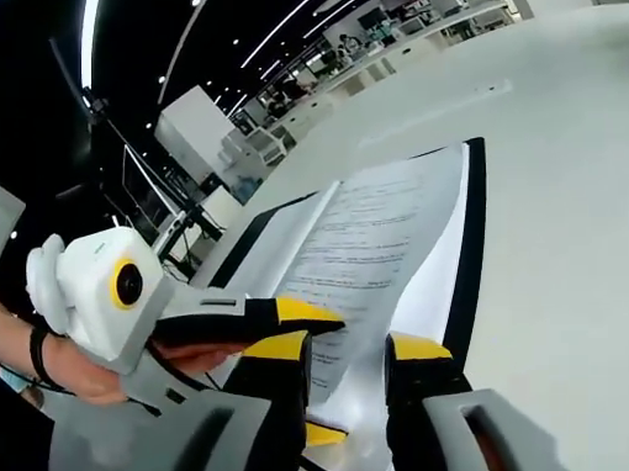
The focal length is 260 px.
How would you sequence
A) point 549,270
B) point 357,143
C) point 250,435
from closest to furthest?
point 250,435 < point 549,270 < point 357,143

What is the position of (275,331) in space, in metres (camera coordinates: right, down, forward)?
(-0.027, 0.064, 0.164)

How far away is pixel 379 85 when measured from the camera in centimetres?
79.3

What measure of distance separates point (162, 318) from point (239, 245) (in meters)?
0.378

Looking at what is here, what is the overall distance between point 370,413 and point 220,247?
59.5 cm

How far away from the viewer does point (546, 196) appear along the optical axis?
0.412 ft

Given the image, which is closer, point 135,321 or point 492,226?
point 135,321

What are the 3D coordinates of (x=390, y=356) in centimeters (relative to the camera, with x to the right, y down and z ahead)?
(3.0, 5.0, 9.4)

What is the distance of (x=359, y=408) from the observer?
121 mm

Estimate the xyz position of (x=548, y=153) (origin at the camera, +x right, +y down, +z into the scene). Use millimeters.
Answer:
(191, -66, 141)

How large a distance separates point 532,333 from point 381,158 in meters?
0.308

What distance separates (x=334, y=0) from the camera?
397.5 centimetres

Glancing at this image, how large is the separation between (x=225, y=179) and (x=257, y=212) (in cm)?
397.1

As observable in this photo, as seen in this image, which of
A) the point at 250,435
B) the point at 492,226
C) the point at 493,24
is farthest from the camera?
the point at 493,24

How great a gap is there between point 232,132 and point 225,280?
3792 millimetres

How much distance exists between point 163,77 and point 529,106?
4.464 metres

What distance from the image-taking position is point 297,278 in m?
0.263

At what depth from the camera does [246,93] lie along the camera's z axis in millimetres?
5043

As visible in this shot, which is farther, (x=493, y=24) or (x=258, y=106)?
(x=258, y=106)

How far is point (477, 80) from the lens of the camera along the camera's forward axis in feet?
1.048

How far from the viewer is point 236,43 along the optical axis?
3.853m

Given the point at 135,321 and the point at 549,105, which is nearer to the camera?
the point at 135,321

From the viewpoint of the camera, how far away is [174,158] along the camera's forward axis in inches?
173.25
